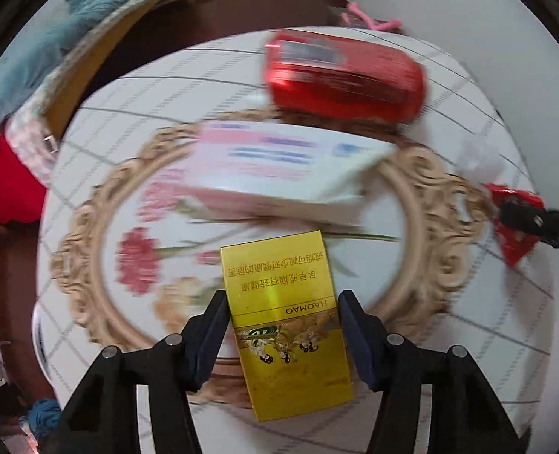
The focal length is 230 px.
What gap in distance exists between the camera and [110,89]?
0.697 feet

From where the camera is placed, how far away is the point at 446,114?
16.4 centimetres

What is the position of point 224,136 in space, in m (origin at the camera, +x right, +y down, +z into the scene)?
(-0.031, -0.052, 0.122)

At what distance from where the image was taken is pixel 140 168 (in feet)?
0.54

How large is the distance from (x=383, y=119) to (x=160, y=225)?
0.17 metres

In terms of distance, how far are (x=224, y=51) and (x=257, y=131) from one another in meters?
0.18

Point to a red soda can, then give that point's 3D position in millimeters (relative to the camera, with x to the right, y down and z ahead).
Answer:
[341,76], at (36, -90, 113)

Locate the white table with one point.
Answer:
(92, 136)

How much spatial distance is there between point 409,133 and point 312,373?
187 millimetres

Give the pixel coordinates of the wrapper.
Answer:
(513,247)

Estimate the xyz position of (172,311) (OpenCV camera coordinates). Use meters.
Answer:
(-0.070, 0.055, 0.132)

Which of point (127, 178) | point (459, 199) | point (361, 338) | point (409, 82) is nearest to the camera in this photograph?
point (361, 338)

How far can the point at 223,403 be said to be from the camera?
11.3 centimetres

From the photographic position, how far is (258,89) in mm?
178

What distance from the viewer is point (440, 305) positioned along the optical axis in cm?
12.2

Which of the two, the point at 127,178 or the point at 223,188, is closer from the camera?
the point at 223,188

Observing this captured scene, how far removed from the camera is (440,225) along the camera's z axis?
13.6 cm

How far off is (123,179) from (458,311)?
283mm

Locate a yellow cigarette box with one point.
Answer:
(287,319)

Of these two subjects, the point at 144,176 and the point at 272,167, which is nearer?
the point at 272,167

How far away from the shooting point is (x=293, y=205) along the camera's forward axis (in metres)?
0.12
